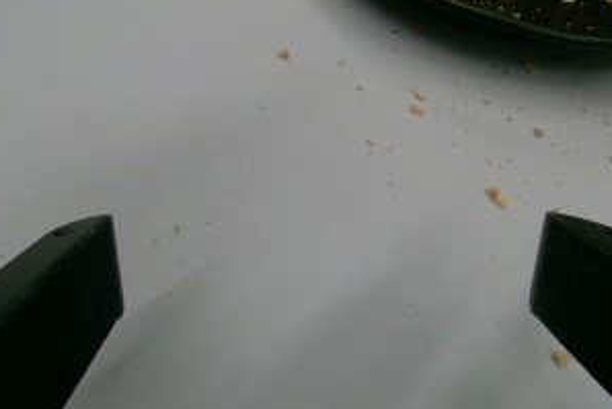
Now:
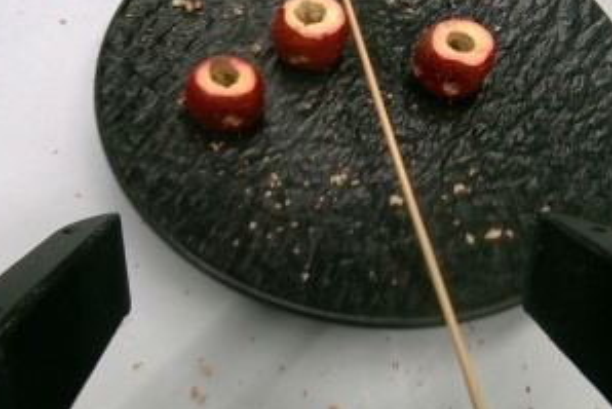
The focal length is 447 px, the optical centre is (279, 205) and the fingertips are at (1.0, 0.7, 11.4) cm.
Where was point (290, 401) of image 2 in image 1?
[498, 123]
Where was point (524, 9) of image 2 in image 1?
out of view
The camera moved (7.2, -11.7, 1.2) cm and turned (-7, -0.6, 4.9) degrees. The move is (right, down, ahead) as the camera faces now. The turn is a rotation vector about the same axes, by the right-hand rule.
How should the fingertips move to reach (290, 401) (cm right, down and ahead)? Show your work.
In image 1: (498, 123)
Lens distortion: small
Corrected for the turn = (498, 123) rotated by (7, 0.6, -4.9) degrees = (501, 45)
Shift in y = 45 − 401 = -356 px
Pixels from centre = 45 − 205 = -160 px
Depth = (focal length × move down − pixels from centre × move ahead) / shift = (447 × (-11.7) − (-160) × 1.2) / (-356) = (-5229.9 − (-192)) / (-356) = -5037.9 / (-356) = 14.2 cm
Right of the camera = (x − centre x) × depth / focal length = (290 − 279) × 14.2 / 447 = 0.3 cm
Down from the camera = (y − centre y) × depth / focal length = (401 − 205) × 14.2 / 447 = 6.2 cm
From the fingertips = (right, down, depth) − fingertips = (0.3, 6.2, 14.2) − (1.0, 0.7, 11.4) = (-0.7, 5.5, 2.8) cm
Would closing now pinch that exact spot? no
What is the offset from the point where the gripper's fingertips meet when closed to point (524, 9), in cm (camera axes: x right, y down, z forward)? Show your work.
In image 1: out of view, so can't triangulate
Depth by eye ≈ 19.5 cm
Right of the camera ≈ 10.8 cm
Down from the camera ≈ -8.7 cm
From the fingertips = (right, down, depth) − fingertips = (10.8, -8.7, 19.5) − (1.0, 0.7, 11.4) = (9.8, -9.4, 8.1) cm
Would closing now pinch that exact spot? no
